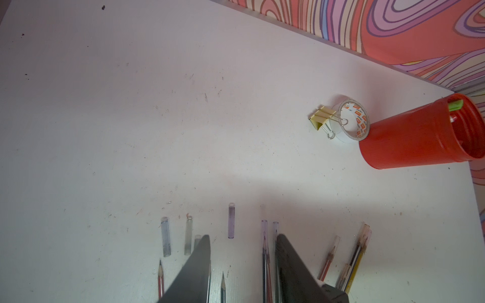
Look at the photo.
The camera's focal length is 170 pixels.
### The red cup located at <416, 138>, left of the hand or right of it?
Right

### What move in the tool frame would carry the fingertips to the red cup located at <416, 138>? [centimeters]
31.1 cm to the right; 3.3 cm down; 21.7 cm forward

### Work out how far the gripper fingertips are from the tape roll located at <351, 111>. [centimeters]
44.0 cm

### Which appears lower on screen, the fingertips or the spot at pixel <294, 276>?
The spot at pixel <294, 276>

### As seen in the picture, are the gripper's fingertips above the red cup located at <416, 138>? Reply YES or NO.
NO

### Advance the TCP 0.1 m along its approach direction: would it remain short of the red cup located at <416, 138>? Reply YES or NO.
YES

